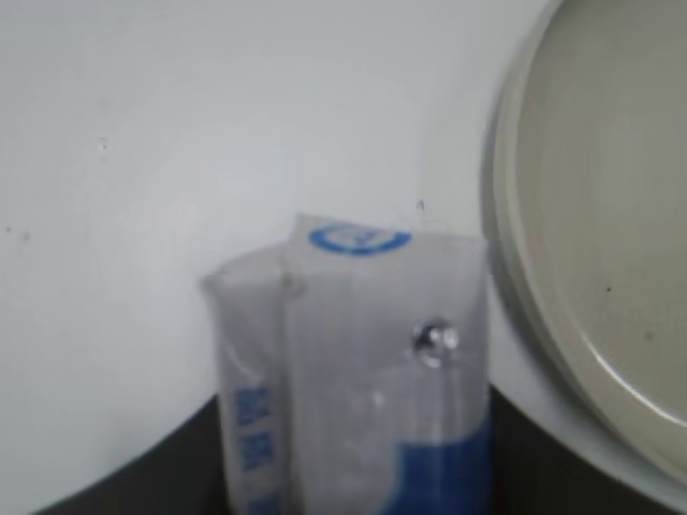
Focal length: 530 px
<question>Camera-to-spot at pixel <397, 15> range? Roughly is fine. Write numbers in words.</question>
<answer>sixteen centimetres</answer>
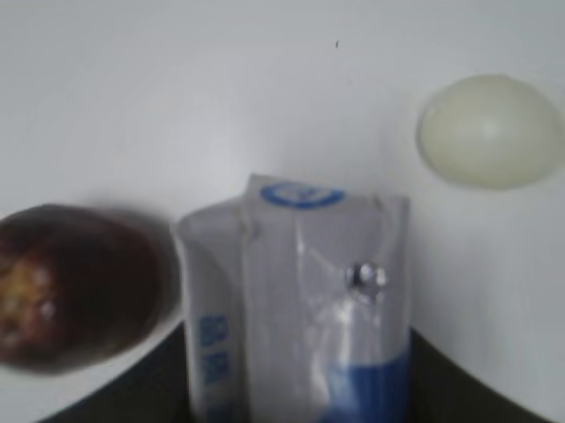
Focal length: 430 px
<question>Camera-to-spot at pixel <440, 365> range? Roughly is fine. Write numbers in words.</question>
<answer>eight centimetres</answer>
